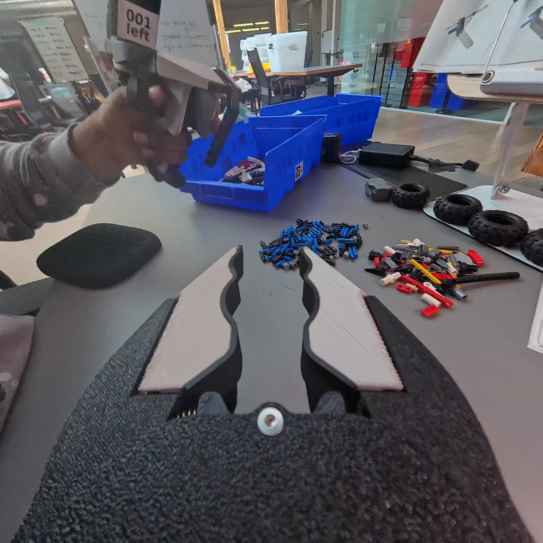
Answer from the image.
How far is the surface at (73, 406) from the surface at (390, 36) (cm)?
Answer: 599.8cm
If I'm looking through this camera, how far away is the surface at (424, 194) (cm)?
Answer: 36.2cm
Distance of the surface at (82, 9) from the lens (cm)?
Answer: 156.1cm
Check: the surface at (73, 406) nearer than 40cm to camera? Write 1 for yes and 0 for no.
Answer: 1
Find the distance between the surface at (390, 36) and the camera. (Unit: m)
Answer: 3.942m
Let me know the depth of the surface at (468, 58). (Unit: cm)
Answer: 28.7cm
